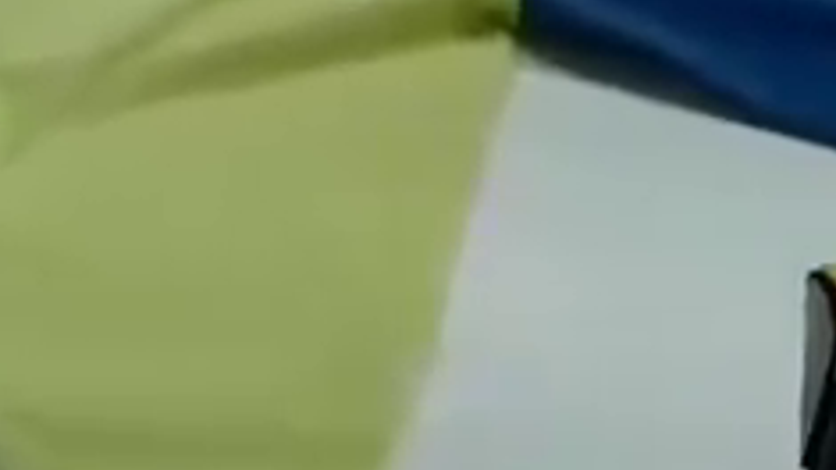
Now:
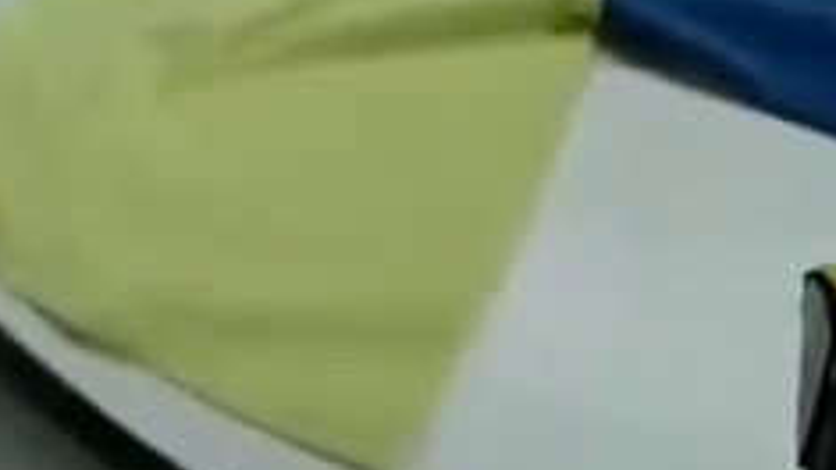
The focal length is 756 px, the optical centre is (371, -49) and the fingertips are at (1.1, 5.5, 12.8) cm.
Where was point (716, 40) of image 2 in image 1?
[656, 29]
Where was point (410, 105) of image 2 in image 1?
[296, 143]
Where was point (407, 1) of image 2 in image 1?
[291, 7]
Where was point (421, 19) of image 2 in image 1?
[309, 28]
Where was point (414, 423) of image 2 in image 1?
out of view
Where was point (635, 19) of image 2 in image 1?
[558, 9]
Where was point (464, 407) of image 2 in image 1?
out of view
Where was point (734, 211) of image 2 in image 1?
[694, 234]
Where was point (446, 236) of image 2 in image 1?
[352, 314]
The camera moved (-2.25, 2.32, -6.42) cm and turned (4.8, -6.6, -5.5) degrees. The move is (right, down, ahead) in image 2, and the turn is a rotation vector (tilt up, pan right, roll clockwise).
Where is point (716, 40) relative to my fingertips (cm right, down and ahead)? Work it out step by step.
In image 1: (656, 29)
Lens distortion: noticeable, but triangulation still works here
Without the rotation = (656, 29) rotated by (-4.8, 6.6, 5.5) degrees = (753, 133)
Parallax in y = 133 − 40 = 93 px
Pixels from centre = 133 − (-49) = 182 px
Depth = (focal length × move down − pixels from centre × move ahead) / parallax = (756 × 2.32 − 182 × (-6.42)) / 93 = (1753.92 − (-1168.44)) / 93 = 2922.36 / 93 = 31.4 cm
Right of the camera ≈ 15.6 cm
Down from the camera ≈ 4.0 cm
Offset = (right, down, depth) − fingertips = (15.6, 4.0, 31.4) − (1.1, 5.5, 12.8) = (14.5, -1.5, 18.6) cm
Between the fingers? no
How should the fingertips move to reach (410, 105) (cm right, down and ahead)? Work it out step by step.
In image 1: (296, 143)
Lens distortion: small
Without the rotation = (296, 143) rotated by (-4.8, 6.6, 5.5) degrees = (361, 206)
Parallax in y = 206 − 105 = 101 px
Pixels from centre = 206 − (-49) = 255 px
Depth = (focal length × move down − pixels from centre × move ahead) / parallax = (756 × 2.32 − 255 × (-6.42)) / 101 = (1753.92 − (-1637.1)) / 101 = 3391.02 / 101 = 33.6 cm
Right of the camera = (x − centre x) × depth / focal length = (410 − 371) × 33.6 / 756 = 1.7 cm
Down from the camera = (y − centre y) × depth / focal length = (105 − (-49)) × 33.6 / 756 = 6.8 cm
Offset = (right, down, depth) − fingertips = (1.7, 6.8, 33.6) − (1.1, 5.5, 12.8) = (0.6, 1.3, 20.8) cm
Between the fingers? no
